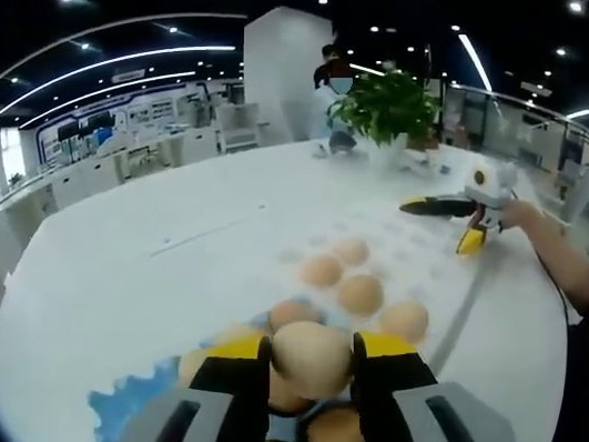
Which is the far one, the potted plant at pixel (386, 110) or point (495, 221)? potted plant at pixel (386, 110)
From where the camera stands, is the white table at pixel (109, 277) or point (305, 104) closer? white table at pixel (109, 277)
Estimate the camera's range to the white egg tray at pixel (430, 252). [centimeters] 27.5
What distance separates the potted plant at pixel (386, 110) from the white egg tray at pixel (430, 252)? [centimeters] 51.7
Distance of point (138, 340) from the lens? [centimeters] 19.3
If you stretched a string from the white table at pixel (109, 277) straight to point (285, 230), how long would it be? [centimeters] 31.4
